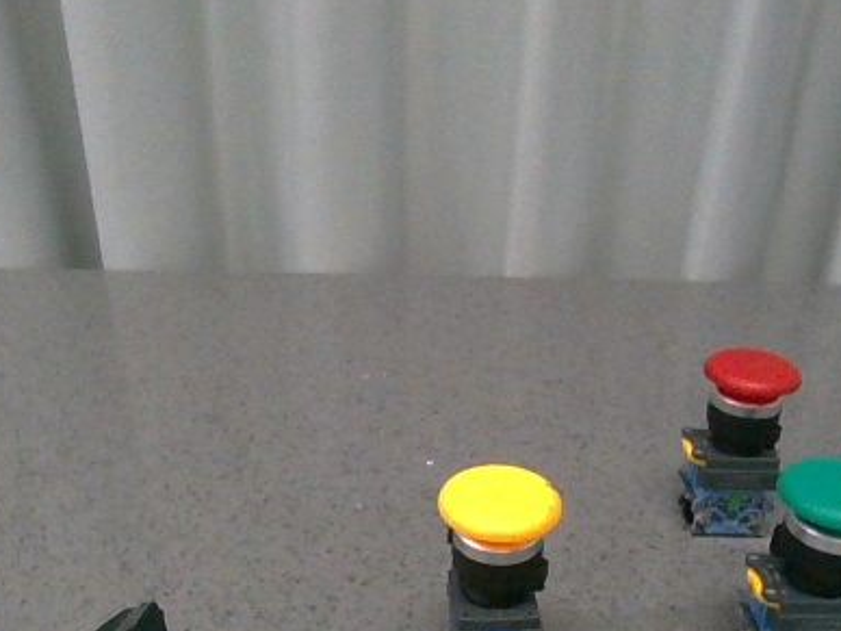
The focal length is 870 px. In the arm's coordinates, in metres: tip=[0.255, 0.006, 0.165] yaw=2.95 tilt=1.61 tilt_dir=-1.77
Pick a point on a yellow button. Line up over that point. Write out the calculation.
Yellow button: pixel (501, 580)
Where the gripper would land: below the picture
Gap right in the picture ≈ 0.018 m
Gap up in the picture ≈ 0.137 m
Picture right, in the arm's axes = (cos(yaw), sin(yaw)) = (cos(2.95), sin(2.95)) = (-0.982, 0.190)
Picture up, in the arm's axes = (-sin(yaw), cos(yaw)) = (-0.190, -0.982)
Move = gap right × picture right + gap up × picture up = 0.018 × (-0.982, 0.190) + 0.137 × (-0.190, -0.982) = (-0.044, -0.131) m
Goal = tip + move = (0.255, 0.006) + (-0.044, -0.131) = (0.211, -0.125) m
Distance to move = √((-0.044)² + (-0.131)²) = 0.138 m
Already lined up (within 0.02 m)? 0.138 ≥ 0.02, so no
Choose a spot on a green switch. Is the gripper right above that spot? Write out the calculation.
Green switch: pixel (822, 595)
Where the gripper would land: below the picture
Gap right in the picture ≈ 0.124 m
Gap up in the picture ≈ 0.142 m
Picture right, in the arm's axes = (cos(yaw), sin(yaw)) = (cos(2.95), sin(2.95)) = (-0.982, 0.190)
Picture up, in the arm's axes = (-sin(yaw), cos(yaw)) = (-0.190, -0.982)
Move = gap right × picture right + gap up × picture up = 0.124 × (-0.982, 0.190) + 0.142 × (-0.190, -0.982) = (-0.149, -0.116) m
Goal = tip + move = (0.255, 0.006) + (-0.149, -0.116) = (0.106, -0.110) m
Distance to move = √((-0.149)² + (-0.116)²) = 0.189 m
Lined up (within 0.02 m)? 0.189 ≥ 0.02, so no
